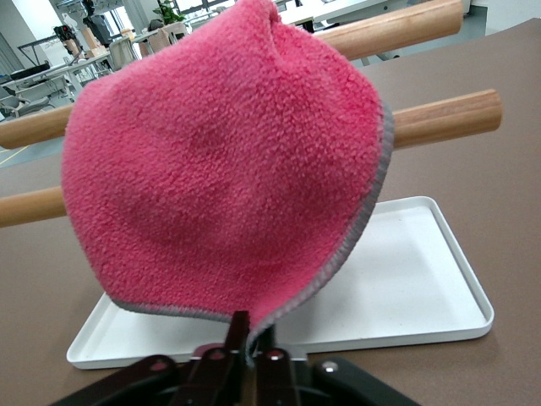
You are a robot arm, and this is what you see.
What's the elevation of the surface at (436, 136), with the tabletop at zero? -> Approximately 9.4cm.
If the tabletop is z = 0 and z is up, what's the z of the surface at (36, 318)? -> Approximately 0.0cm.
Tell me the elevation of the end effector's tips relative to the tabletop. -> Approximately 1.6cm.
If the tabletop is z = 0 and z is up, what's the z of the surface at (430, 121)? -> Approximately 10.0cm.
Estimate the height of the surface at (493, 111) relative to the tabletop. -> Approximately 9.9cm.
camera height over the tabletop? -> Approximately 15.3cm.
